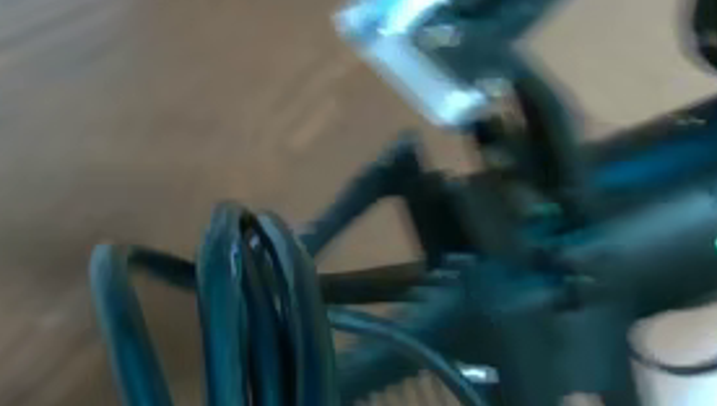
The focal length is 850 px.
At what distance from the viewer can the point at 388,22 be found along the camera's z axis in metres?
0.22

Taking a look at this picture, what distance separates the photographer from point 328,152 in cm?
71.5

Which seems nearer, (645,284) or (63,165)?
(645,284)

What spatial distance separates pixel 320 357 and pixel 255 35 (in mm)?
756

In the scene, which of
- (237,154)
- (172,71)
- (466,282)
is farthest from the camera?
(172,71)

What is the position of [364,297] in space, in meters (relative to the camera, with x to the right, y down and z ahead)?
(0.002, 0.036, 0.316)

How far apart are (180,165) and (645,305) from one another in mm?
455

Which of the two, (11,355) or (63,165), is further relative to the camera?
(63,165)

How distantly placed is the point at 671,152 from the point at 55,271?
404mm

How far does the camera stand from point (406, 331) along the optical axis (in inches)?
8.55

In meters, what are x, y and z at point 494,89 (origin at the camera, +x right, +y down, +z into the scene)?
(0.034, -0.028, 0.228)

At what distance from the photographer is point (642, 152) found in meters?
0.25

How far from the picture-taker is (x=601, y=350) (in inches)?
8.99

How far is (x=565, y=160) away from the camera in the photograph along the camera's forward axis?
24.2 cm

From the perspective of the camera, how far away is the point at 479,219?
0.775 feet

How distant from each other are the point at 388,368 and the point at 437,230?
9.8 centimetres

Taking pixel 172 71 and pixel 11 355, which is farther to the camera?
pixel 172 71

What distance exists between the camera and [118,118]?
66.3cm

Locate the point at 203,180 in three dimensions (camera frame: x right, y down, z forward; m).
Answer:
(-0.119, -0.016, 0.640)

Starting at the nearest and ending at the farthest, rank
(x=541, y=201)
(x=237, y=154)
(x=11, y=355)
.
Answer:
(x=541, y=201) < (x=11, y=355) < (x=237, y=154)

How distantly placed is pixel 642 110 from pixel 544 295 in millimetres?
690

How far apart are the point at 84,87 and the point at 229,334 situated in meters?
0.64

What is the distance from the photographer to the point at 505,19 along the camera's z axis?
221mm
